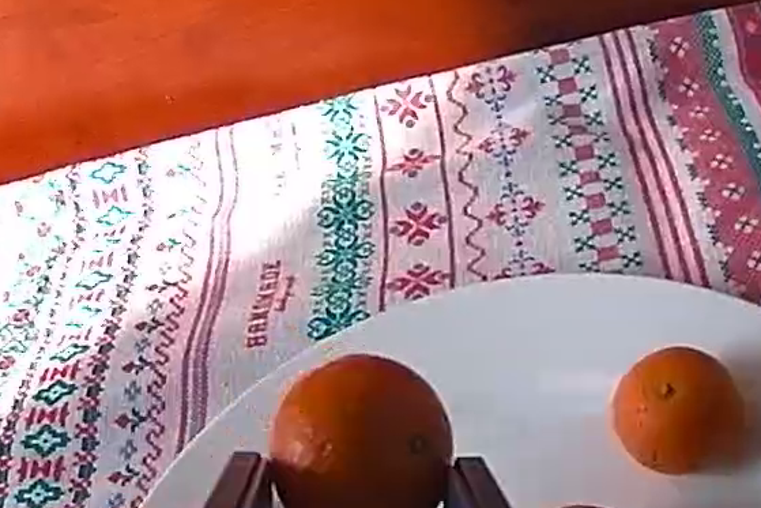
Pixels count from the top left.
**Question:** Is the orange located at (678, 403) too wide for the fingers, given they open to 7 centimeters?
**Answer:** no

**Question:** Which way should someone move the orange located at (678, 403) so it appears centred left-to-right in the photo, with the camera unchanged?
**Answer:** left

